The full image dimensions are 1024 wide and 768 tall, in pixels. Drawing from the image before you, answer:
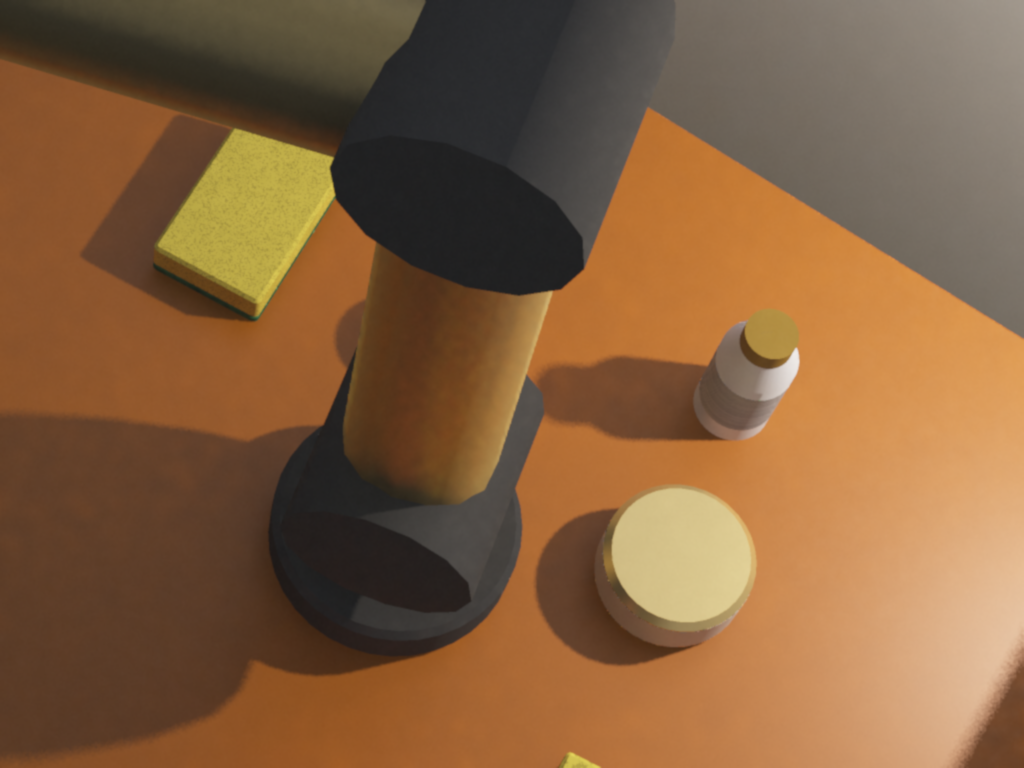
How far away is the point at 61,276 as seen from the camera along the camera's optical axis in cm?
150.0

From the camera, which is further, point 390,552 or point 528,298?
point 390,552

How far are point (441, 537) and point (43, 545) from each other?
0.818ft

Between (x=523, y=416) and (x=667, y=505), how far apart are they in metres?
0.137

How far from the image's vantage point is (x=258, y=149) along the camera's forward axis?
152.1 cm

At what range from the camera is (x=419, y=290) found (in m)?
1.115

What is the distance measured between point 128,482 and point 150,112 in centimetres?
23.0

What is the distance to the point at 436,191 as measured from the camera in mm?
999

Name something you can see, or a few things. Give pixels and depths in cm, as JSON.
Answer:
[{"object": "bottle", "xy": [748, 375], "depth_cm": 145.6}]

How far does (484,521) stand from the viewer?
4.386 feet

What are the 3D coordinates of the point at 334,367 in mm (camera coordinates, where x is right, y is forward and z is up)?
(-100, 1504, 9)

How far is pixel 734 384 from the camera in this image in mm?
1464

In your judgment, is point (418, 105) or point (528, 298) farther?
point (528, 298)

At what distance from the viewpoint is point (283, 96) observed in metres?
1.024

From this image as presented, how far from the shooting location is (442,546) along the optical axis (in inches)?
51.64

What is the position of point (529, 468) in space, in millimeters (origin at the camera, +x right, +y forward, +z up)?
(10, 1497, -47)

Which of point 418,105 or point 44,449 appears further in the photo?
point 44,449

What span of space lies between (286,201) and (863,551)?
38.0 centimetres
